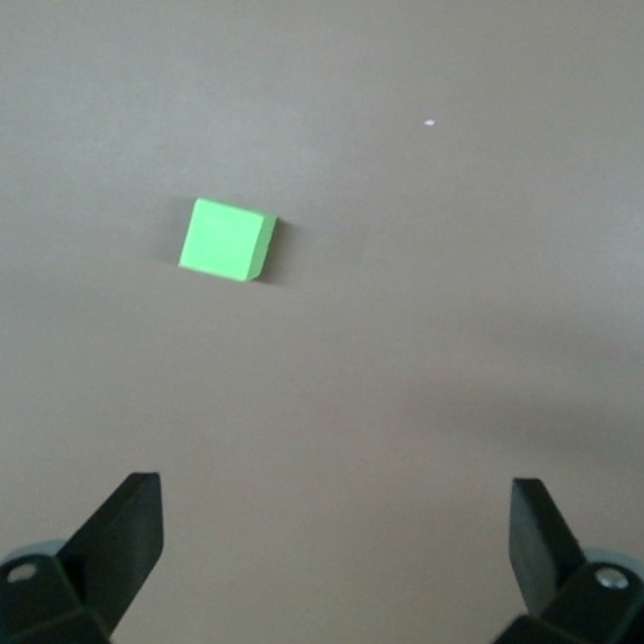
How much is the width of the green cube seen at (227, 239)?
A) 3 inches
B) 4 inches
A
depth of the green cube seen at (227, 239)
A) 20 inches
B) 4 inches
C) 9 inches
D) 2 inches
A
